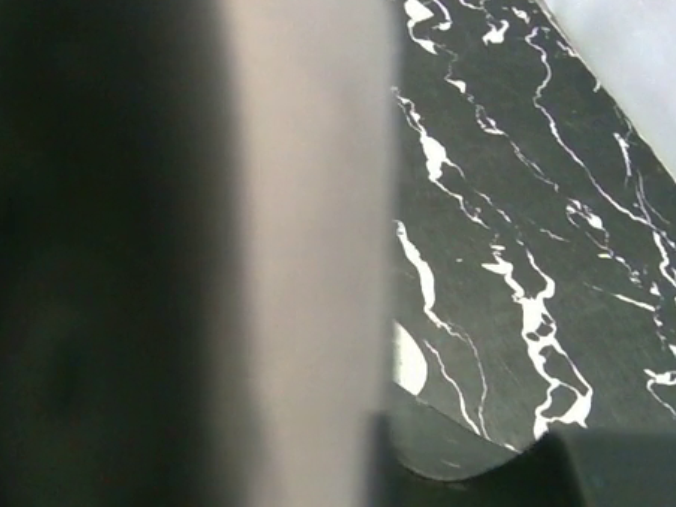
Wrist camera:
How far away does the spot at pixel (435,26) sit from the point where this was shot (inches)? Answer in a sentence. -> Along the camera's viewing axis, the spot at pixel (435,26) is 15.5 in out.
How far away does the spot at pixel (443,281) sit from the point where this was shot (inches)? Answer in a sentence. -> Along the camera's viewing axis, the spot at pixel (443,281) is 12.2 in out.
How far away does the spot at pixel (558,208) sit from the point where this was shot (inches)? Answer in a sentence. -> Along the camera's viewing axis, the spot at pixel (558,208) is 13.3 in out.
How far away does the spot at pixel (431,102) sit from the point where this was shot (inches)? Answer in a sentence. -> Along the camera's viewing axis, the spot at pixel (431,102) is 14.4 in out.
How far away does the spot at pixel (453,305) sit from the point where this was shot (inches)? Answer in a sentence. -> Along the camera's viewing axis, the spot at pixel (453,305) is 12.0 in out.
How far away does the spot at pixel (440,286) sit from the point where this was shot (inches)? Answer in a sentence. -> Along the camera's viewing axis, the spot at pixel (440,286) is 12.1 in out.
